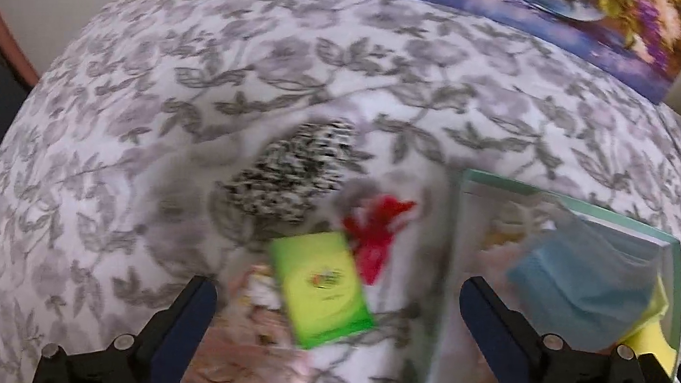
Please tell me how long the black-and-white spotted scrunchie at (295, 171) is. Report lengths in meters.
about 0.084 meters
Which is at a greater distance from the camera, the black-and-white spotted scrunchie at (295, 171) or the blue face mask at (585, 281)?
the black-and-white spotted scrunchie
